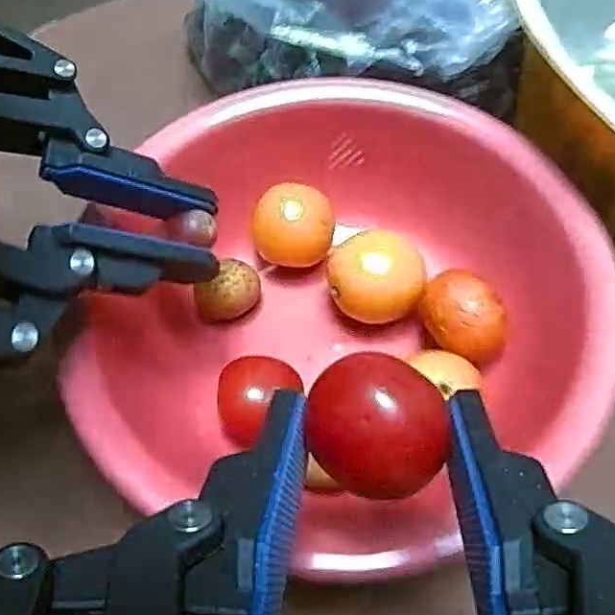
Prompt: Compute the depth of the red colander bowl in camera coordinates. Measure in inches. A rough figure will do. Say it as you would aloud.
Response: Ten inches

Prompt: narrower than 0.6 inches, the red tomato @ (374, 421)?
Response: No

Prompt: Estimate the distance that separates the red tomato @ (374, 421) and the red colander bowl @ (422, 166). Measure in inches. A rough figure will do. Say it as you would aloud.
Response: Seven inches

